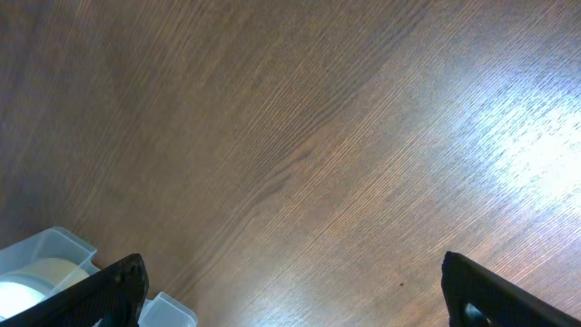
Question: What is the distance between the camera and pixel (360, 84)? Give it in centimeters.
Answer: Approx. 29.3 centimeters.

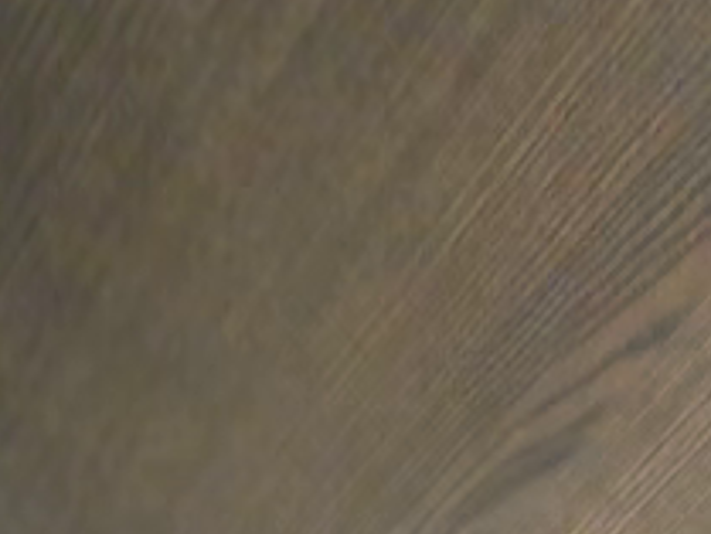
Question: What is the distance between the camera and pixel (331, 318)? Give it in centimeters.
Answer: Approx. 34.1 centimeters.

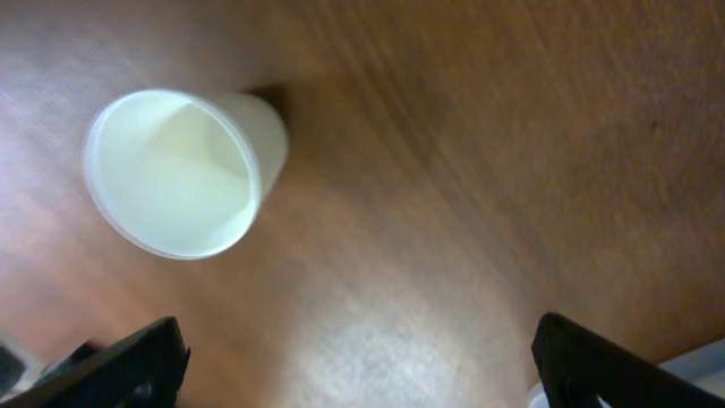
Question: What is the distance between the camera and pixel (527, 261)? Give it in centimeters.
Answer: Approx. 24.9 centimeters.

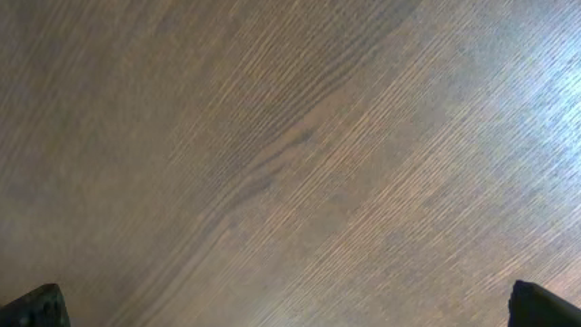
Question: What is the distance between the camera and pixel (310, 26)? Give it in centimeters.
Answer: Approx. 29.5 centimeters.

